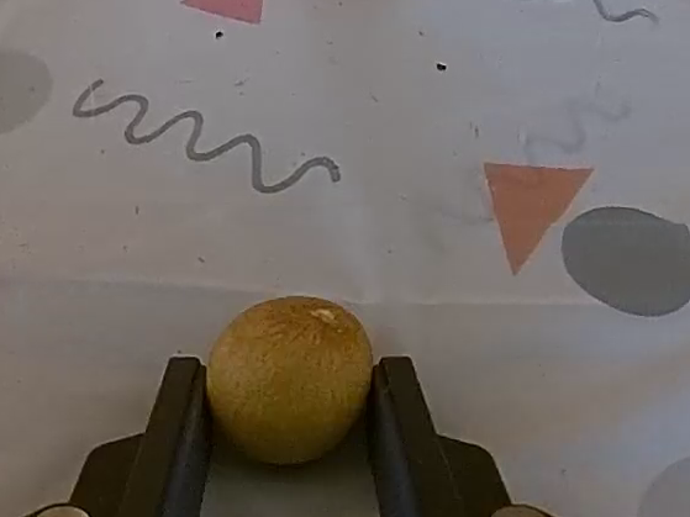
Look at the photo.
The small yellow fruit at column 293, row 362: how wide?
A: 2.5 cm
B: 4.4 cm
A: 2.5 cm
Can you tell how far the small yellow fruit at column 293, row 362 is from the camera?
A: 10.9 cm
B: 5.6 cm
A: 10.9 cm
